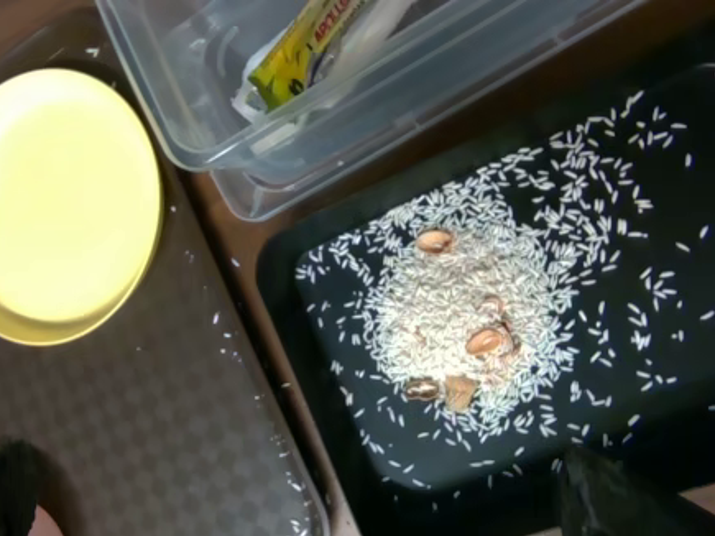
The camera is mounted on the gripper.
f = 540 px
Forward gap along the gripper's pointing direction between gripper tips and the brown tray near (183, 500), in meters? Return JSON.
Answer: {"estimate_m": 0.185}
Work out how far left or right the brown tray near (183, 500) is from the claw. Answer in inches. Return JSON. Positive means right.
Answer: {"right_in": -2.8}
